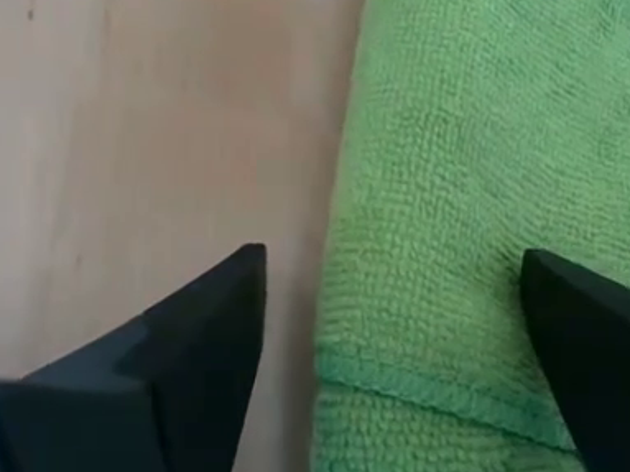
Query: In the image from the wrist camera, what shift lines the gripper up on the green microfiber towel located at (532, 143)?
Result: Aiming the tool tip at the green microfiber towel located at (532, 143) without moving forward requires 0.035 metres right and 0.023 metres up.
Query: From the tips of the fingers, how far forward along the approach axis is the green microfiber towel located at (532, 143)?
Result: Ignoring sideways offset, the green microfiber towel located at (532, 143) is ahead of the fingertips along the approach axis by 0.024 metres.
